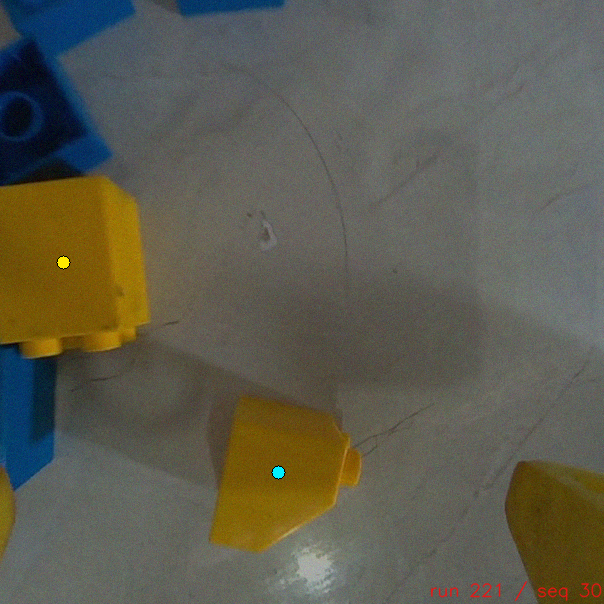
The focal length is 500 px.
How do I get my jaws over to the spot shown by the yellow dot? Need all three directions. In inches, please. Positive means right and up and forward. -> -1.9, 1.1, 1.8
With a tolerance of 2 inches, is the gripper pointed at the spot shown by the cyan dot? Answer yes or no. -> Yes
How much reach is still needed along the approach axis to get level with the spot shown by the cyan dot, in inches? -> 0.9
